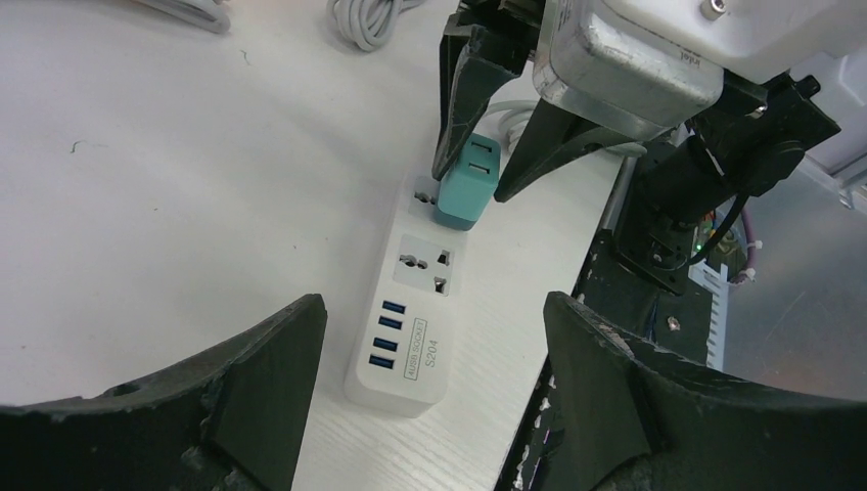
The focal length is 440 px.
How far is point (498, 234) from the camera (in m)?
0.333
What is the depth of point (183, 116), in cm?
29.0
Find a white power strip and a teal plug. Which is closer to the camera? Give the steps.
White power strip: at (396, 383), depth ≈ 21.8 cm
Teal plug: at (467, 186), depth ≈ 24.6 cm
Comparison: 21.8 < 24.6
Answer: white power strip
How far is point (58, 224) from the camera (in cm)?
22.9
